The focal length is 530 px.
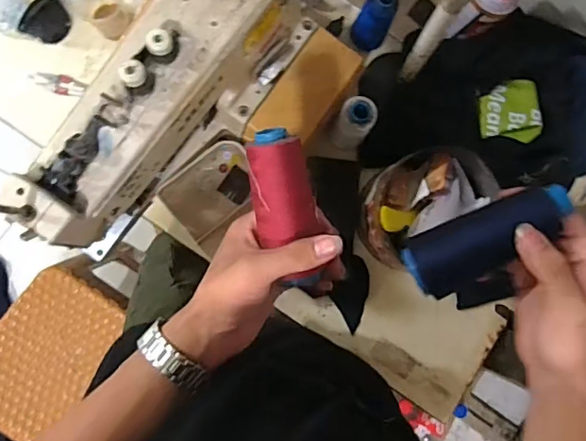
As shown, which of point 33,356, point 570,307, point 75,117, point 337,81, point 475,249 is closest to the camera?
point 570,307

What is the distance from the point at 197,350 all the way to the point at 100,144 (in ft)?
0.655

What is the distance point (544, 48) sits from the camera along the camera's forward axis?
69.2cm

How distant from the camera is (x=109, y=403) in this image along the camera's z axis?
384 millimetres

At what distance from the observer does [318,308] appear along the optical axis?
0.731 metres

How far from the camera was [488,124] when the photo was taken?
0.672m

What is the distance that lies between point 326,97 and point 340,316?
0.983 ft

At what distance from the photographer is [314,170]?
72.6 centimetres

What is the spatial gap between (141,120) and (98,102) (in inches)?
1.61

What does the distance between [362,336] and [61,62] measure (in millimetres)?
570

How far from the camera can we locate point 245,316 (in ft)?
1.309

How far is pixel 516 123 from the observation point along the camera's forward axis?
2.152 ft

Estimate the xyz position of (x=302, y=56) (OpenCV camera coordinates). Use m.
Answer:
(0.012, -0.196, 0.616)

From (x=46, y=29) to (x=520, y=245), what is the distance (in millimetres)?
687

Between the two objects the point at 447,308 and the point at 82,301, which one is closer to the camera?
the point at 447,308

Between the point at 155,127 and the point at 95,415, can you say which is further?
the point at 155,127

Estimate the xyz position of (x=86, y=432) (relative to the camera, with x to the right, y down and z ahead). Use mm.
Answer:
(-141, 145, 375)

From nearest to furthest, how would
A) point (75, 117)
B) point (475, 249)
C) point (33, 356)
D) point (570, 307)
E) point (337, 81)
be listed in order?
1. point (570, 307)
2. point (475, 249)
3. point (75, 117)
4. point (337, 81)
5. point (33, 356)

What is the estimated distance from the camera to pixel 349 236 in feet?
2.383

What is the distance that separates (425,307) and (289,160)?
0.426 metres

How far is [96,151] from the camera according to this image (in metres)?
0.460

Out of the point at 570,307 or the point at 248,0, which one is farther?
the point at 248,0

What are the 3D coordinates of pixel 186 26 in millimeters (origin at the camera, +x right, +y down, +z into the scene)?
(-95, -176, 473)
